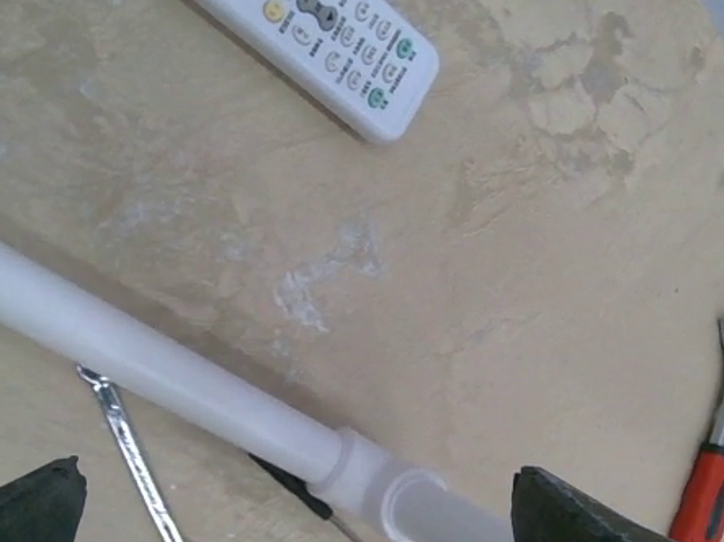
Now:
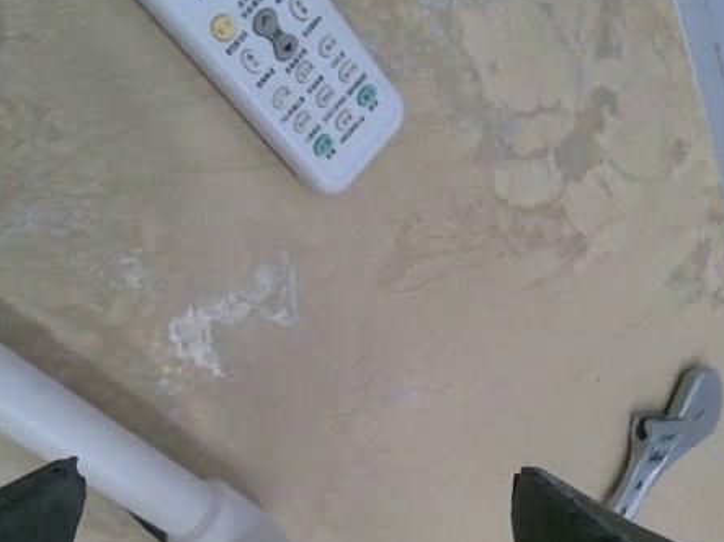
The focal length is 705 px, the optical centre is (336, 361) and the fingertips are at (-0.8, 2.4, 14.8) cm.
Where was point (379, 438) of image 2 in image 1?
[481, 374]
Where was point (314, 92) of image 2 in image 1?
[359, 52]
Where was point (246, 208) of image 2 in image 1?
[319, 173]
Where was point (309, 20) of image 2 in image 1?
out of view
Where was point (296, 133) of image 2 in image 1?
[351, 90]
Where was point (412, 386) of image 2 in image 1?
[500, 319]
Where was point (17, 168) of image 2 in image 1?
[123, 169]
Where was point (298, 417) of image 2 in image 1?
[402, 363]
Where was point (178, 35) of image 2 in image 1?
[237, 26]
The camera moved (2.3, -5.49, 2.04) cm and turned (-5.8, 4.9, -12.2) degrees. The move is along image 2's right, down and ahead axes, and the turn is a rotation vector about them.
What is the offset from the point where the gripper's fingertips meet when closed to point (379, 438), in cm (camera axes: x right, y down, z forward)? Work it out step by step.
Match in image 1: (481, 374)
Lens distortion: small
Corrected for the turn = (481, 374) rotated by (5.8, -4.9, 12.2) degrees = (421, 327)
Disparity in y = 327 - 438 = -111 px
Pixels from centre = 327 - 361 = -34 px
Depth = (focal length * move down - pixels from centre * move ahead) / disparity = (705 * (-5.49) - (-34) * 2.04) / (-111) = (-3870.45 - (-69.36)) / (-111) = -3801.09 / (-111) = 34.2 cm
Right of the camera = (x - centre x) * depth / focal length = (379 - 336) * 34.2 / 705 = 2.1 cm
Down from the camera = (y - centre y) * depth / focal length = (438 - 361) * 34.2 / 705 = 3.7 cm
Offset = (right, down, depth) - fingertips = (2.1, 3.7, 34.2) - (-0.8, 2.4, 14.8) = (2.9, 1.3, 19.4) cm
Is that point where the fingertips would close? no
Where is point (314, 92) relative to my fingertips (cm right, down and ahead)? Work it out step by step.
Match in image 1: (359, 52)
Lens distortion: small
Corrected for the turn = (359, 52) rotated by (5.8, -4.9, 12.2) degrees = (374, -30)
Disparity in y = -30 - 92 = -122 px
Pixels from centre = -30 - 361 = -391 px
Depth = (focal length * move down - pixels from centre * move ahead) / disparity = (705 * (-5.49) - (-391) * 2.04) / (-122) = (-3870.45 - (-797.64)) / (-122) = -3072.81 / (-122) = 25.2 cm
Right of the camera = (x - centre x) * depth / focal length = (314 - 336) * 25.2 / 705 = -0.8 cm
Down from the camera = (y - centre y) * depth / focal length = (92 - 361) * 25.2 / 705 = -9.6 cm
Offset = (right, down, depth) - fingertips = (-0.8, -9.6, 25.2) - (-0.8, 2.4, 14.8) = (0.0, -12.0, 10.4) cm
Is that point where the fingertips would close? no
